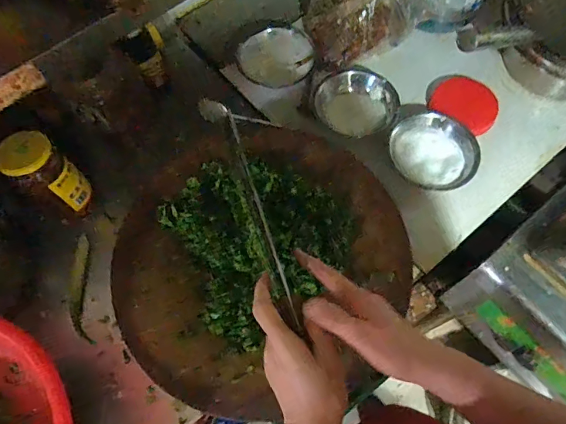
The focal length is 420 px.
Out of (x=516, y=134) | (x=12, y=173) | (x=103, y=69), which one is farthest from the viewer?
(x=516, y=134)

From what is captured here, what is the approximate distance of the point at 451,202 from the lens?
0.762 metres

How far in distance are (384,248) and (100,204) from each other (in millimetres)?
524

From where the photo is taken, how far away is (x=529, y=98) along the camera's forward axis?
2.841 ft

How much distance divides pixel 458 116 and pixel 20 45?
78.8cm

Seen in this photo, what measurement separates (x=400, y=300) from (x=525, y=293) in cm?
21.6

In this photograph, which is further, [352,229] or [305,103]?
[305,103]

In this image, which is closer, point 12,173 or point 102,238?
point 12,173

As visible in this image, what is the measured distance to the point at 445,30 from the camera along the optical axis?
894mm

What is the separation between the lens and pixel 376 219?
0.650m

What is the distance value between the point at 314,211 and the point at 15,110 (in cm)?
51.6

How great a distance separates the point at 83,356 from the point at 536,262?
895 mm

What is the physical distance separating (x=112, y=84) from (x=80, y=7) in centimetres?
12.9

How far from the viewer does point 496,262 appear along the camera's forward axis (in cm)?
67.5

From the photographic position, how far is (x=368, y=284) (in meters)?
0.629

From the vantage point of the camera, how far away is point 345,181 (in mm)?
669

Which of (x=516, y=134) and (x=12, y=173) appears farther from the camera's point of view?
(x=516, y=134)

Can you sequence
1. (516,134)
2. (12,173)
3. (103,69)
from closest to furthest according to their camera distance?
(12,173)
(103,69)
(516,134)

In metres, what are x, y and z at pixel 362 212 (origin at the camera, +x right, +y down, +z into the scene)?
(0.124, 0.001, 0.654)

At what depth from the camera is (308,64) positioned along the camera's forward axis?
85.7cm

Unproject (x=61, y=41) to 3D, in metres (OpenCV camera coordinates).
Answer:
(-0.370, -0.285, 0.696)

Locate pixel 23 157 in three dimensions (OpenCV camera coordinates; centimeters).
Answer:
(-40.1, -8.5, 64.4)

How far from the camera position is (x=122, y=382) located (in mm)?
919
